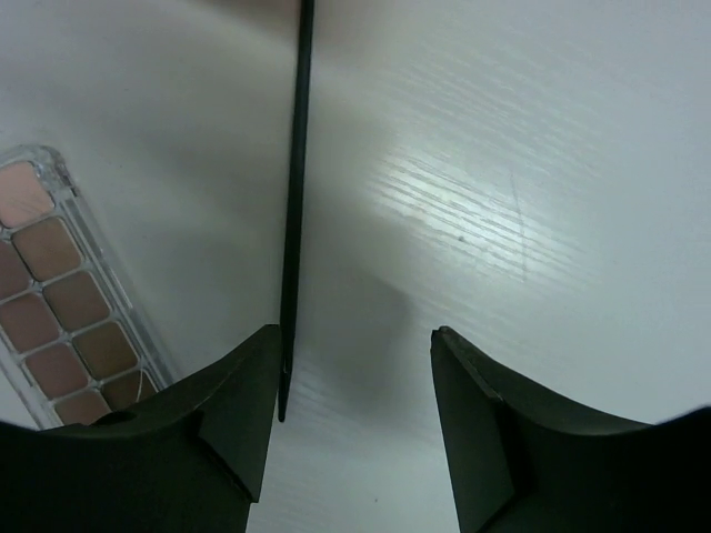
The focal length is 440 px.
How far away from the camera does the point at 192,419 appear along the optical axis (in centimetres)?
7.4

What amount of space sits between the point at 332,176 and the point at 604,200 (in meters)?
0.104

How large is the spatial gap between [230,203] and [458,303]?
0.094m

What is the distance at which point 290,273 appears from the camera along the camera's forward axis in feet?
0.541

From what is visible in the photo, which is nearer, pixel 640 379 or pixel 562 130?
pixel 562 130

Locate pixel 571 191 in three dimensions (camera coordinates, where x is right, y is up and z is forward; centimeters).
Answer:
(7.9, 3.0, 16.4)

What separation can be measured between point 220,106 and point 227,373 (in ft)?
0.327

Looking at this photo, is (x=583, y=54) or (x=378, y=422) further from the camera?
(x=378, y=422)

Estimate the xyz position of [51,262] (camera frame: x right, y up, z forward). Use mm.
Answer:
(-114, 3, 158)

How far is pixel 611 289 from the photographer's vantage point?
173 mm

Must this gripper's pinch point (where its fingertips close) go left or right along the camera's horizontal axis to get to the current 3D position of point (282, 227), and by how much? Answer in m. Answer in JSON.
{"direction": "left", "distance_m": 0.027}

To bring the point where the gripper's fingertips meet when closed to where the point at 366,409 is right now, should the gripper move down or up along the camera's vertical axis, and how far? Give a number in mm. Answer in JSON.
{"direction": "down", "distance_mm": 35}

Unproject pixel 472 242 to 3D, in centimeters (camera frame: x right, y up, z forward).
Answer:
(4.2, 1.1, 16.7)

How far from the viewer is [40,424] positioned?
6.76 inches

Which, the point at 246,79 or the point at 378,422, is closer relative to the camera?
the point at 246,79

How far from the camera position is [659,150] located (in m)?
0.163

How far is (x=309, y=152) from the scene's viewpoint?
0.158 metres

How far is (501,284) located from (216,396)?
12.0 centimetres

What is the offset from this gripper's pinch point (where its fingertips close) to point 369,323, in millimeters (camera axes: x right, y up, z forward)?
(5, 1, 23)

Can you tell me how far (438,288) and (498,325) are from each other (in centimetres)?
2.9

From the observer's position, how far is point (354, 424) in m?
0.180

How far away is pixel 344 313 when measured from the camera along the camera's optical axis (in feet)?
0.558

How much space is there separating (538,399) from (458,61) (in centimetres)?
12.1

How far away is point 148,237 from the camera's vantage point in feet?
0.528

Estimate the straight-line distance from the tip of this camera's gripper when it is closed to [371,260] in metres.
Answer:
0.032
